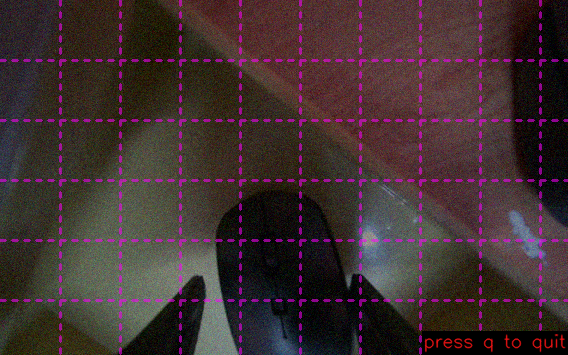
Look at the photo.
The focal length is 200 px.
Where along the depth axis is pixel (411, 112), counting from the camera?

~0.093 m.

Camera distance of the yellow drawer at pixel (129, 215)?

~0.118 m.

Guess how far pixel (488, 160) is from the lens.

~0.093 m.

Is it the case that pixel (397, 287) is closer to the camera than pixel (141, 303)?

Yes.

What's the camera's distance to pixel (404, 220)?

~0.103 m.

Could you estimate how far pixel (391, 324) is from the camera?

~0.064 m.

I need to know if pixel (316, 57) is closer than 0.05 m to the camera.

No.

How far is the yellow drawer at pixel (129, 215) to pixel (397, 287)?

~0.159 m.

